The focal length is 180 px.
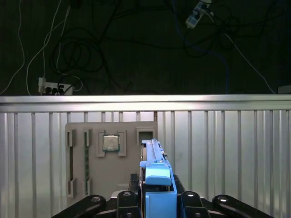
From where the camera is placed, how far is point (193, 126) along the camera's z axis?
1.376 ft

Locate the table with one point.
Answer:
[228,150]

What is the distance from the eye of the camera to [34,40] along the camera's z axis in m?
1.216

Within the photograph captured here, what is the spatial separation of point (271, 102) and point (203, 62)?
2.936 ft

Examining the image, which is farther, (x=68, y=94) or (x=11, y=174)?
(x=68, y=94)

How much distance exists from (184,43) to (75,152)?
110.1 centimetres

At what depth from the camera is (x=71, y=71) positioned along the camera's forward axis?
4.001ft

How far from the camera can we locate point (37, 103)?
16.00 inches

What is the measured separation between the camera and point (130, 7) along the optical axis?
48.00 inches

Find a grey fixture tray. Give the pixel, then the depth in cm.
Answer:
(109, 172), 40.2 cm

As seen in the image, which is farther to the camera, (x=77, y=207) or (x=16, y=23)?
(x=16, y=23)

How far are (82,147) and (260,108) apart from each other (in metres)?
0.423

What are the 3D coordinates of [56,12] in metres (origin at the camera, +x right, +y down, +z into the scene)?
(-0.607, -0.673, 1.215)

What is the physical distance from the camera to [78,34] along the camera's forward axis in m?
1.218

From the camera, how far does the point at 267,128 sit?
426mm

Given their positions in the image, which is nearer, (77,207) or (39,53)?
(77,207)

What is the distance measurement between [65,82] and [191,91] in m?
0.864

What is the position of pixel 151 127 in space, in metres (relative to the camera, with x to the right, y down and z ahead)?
(0.014, 0.036, 0.400)

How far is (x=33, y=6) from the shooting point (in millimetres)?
1214
